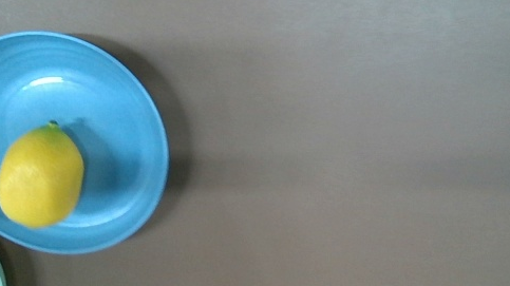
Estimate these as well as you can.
straight-line distance the blue plate at [127, 109] to the lemon at [40, 176]:
88 mm
the lemon span across:
78 mm
camera-to-blue plate distance:
358 mm
